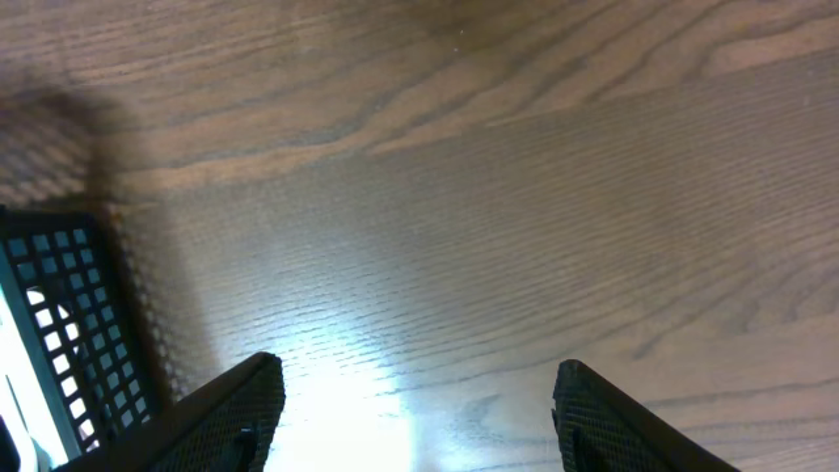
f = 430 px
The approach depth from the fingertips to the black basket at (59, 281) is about 12 centimetres.
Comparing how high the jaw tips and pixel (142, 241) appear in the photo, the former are lower.
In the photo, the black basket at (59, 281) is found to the left of the gripper.
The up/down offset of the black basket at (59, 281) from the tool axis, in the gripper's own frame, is 4 centimetres down.
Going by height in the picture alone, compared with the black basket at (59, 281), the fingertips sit lower.
